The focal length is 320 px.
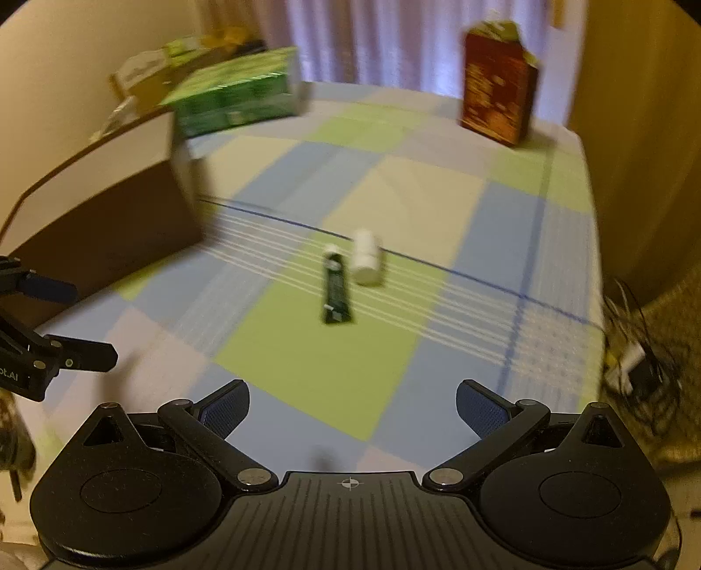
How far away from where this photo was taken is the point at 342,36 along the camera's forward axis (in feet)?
3.566

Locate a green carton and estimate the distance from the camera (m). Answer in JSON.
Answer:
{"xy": [237, 94], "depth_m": 0.475}

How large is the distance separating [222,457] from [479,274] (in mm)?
285

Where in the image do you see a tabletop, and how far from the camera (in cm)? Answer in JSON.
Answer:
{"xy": [306, 363], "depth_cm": 25.9}

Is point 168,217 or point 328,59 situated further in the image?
point 328,59

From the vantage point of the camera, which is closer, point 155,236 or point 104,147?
point 155,236

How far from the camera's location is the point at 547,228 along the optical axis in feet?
1.059

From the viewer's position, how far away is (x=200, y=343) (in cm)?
27.8

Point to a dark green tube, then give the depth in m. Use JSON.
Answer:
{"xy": [336, 287], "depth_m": 0.290}

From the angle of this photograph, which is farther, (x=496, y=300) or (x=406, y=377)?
(x=496, y=300)

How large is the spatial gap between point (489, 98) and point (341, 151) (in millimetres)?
240

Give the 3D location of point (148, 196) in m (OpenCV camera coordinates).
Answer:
(-0.214, -0.112, 0.292)

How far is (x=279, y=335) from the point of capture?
0.276 meters

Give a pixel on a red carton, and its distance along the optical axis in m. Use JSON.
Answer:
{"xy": [497, 83], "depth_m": 0.354}

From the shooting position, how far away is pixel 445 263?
12.04 inches

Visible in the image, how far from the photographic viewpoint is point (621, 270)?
59.4cm

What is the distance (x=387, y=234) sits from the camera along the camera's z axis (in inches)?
13.16

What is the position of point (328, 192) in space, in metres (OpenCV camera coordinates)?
(-0.023, -0.132, 0.384)

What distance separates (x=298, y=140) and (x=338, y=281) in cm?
30.5

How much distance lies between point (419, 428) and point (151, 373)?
24.1 centimetres

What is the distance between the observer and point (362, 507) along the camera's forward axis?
0.162 feet

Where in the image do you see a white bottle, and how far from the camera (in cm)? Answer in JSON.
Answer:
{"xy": [367, 256], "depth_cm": 29.1}
